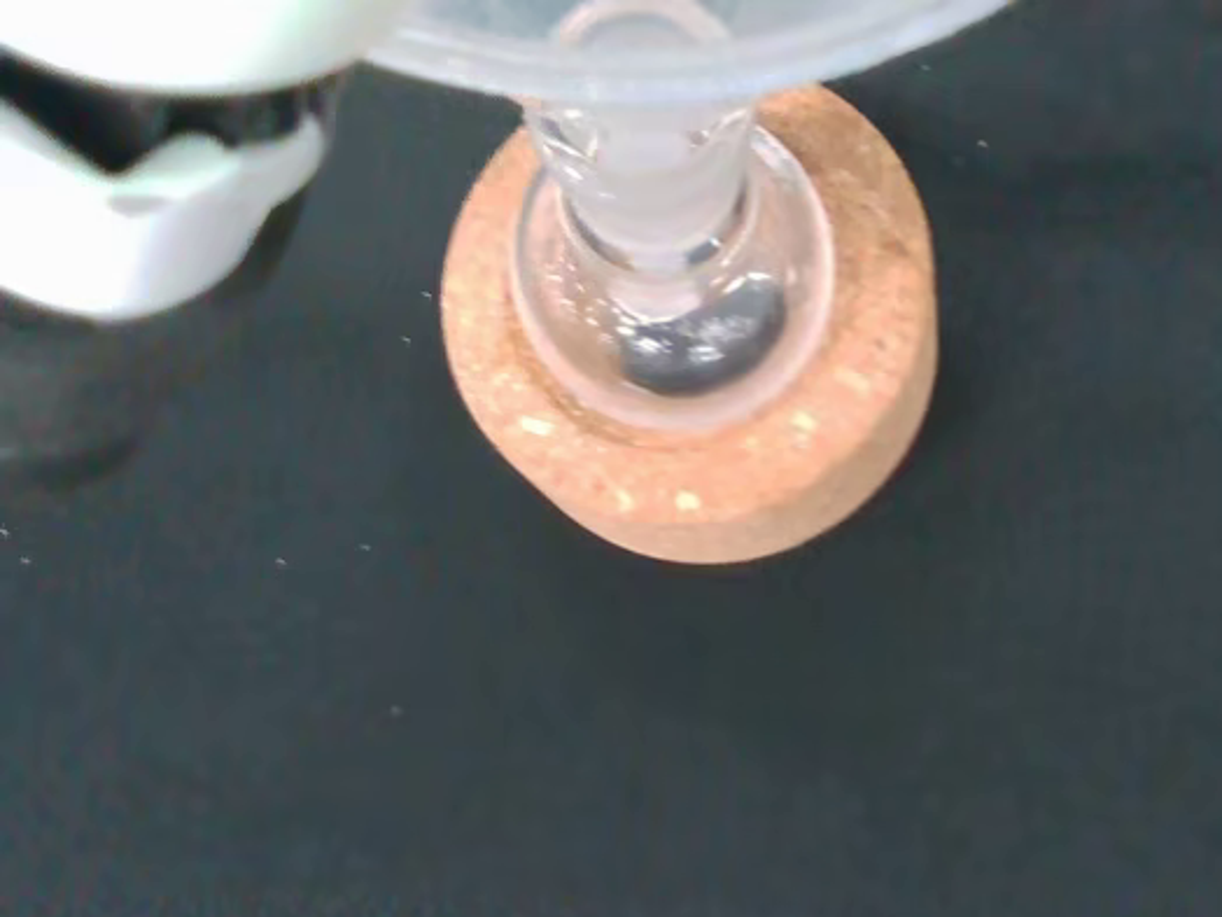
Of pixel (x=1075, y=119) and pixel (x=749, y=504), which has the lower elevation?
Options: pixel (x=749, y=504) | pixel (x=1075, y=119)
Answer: pixel (x=1075, y=119)
